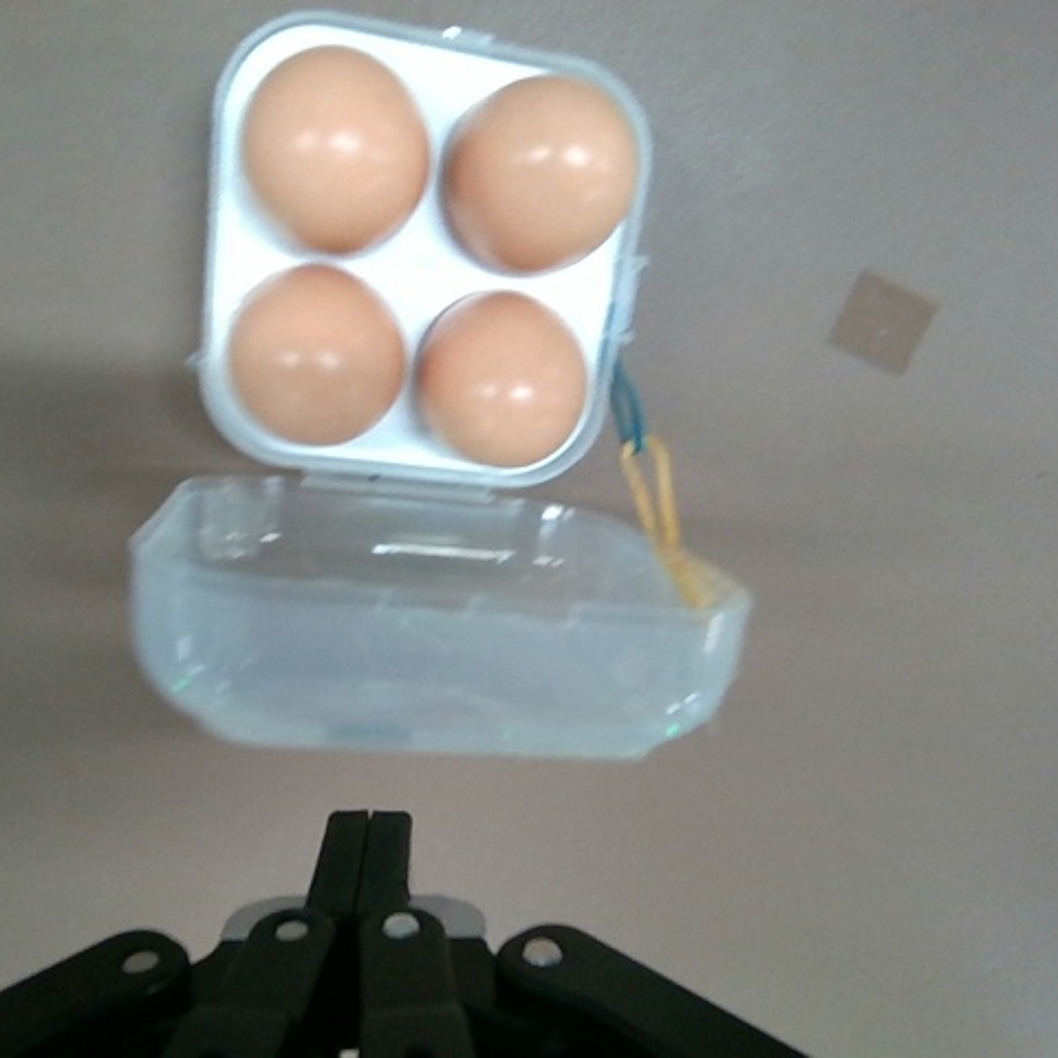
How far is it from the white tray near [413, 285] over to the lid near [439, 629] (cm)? Approx. 9.8 cm.
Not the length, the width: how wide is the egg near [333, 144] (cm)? Approx. 4.0 cm.
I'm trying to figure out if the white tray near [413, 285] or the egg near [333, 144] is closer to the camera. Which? The egg.
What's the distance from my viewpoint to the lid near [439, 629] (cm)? Approx. 14.9 cm.
